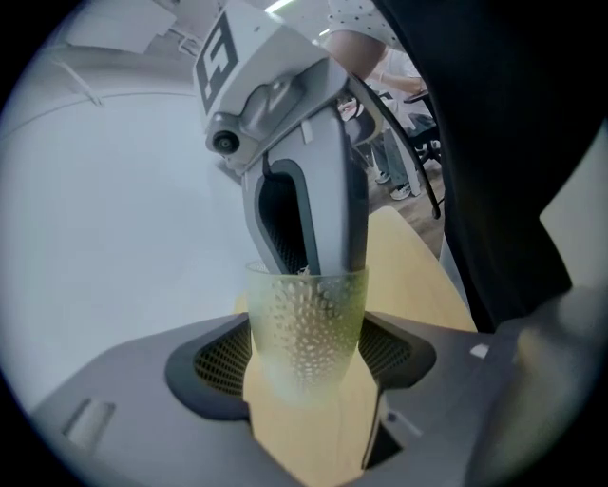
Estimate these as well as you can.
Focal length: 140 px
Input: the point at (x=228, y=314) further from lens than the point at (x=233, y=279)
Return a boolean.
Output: False
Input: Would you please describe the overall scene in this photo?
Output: A translucent, textured cup is held between the grey jaws of a gripper at the bottom of the view, while another grey and white gripper reaches down into it. A pale wooden tabletop lies below, with a white wall to the left. People and an office chair can be partly seen in the background on the right.
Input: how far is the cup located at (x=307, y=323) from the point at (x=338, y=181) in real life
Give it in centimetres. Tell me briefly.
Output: They're about 6.3 centimetres apart.
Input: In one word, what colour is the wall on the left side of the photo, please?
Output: White
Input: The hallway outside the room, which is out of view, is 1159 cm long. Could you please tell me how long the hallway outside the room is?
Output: 1159 cm long
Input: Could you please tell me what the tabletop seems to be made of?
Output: The tabletop seems to be made of light-coloured wood or a wood-look material.
